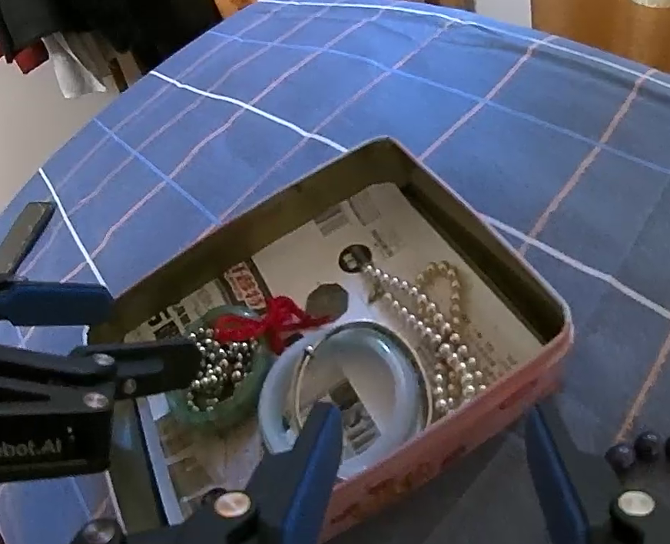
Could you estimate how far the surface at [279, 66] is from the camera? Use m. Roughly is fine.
~0.42 metres
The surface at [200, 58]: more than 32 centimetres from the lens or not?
yes
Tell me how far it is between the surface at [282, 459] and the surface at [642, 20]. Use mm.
~641 millimetres
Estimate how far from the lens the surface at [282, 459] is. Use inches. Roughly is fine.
~4 inches
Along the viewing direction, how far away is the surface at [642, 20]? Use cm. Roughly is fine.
~44 centimetres
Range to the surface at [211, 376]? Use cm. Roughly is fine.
~22 centimetres
